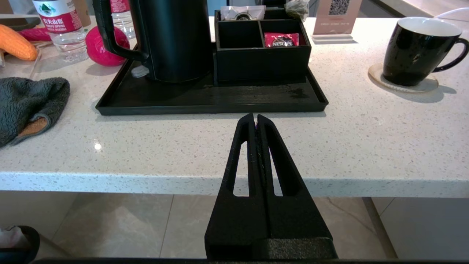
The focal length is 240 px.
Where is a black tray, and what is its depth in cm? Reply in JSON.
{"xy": [205, 101], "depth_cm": 38.9}
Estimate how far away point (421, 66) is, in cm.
39.1
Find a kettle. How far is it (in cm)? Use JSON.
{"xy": [172, 37], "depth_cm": 38.0}
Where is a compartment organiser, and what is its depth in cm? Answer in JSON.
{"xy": [262, 55], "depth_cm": 40.8}
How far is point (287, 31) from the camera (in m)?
0.464
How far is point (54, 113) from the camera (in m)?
0.360
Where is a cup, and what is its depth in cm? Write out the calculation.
Location: (415, 51)
Edge pixels: (421, 81), (433, 19)
Size in pixels = √((433 - 421)² + (81 - 19)²) = 63 px
Real size ≈ 10.3 cm
Distance from the camera = focal length · real size / size in pixels = 240 · 10.3 / 63 = 39.2 cm
